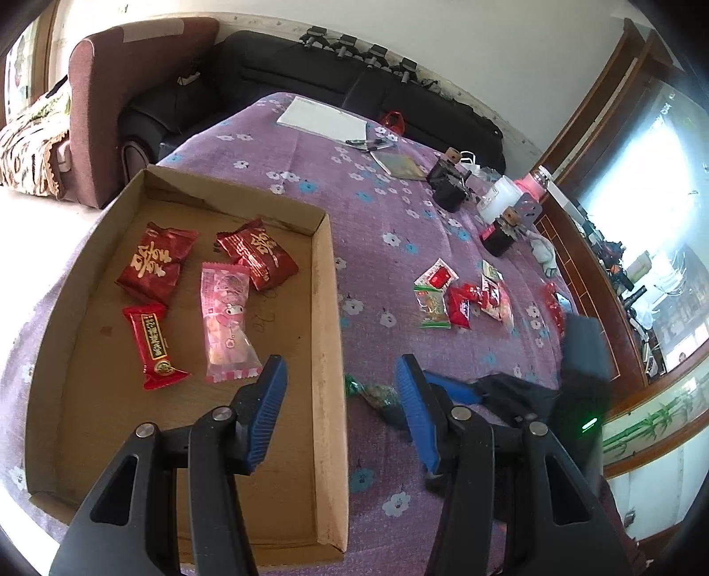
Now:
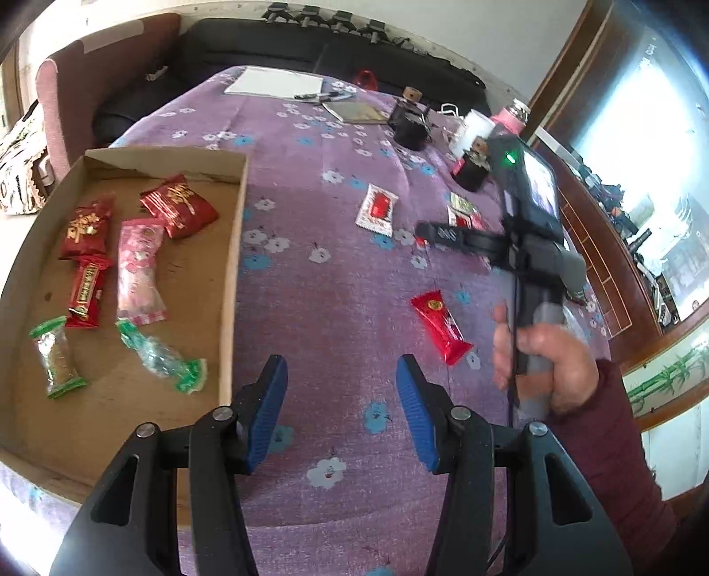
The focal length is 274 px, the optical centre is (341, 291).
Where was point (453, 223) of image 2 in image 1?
[486, 290]
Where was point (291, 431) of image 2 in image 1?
[372, 473]
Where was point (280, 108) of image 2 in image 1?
[333, 151]
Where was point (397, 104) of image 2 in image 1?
[438, 162]
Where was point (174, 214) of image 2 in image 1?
[259, 264]
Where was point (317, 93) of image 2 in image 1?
[364, 139]
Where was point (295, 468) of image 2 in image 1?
[375, 502]
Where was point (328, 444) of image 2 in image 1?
[399, 482]
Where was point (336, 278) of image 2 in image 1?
[401, 342]
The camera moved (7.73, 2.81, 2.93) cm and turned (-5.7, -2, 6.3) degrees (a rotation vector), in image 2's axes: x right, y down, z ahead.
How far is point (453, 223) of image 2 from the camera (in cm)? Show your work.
Same point in image 1: (486, 290)
Lens distortion: too large to triangulate
Estimated depth ~ 32.1 cm
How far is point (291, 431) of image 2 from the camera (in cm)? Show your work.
Same point in image 1: (372, 473)
Lens distortion: too large to triangulate
Estimated depth ~ 15.9 cm
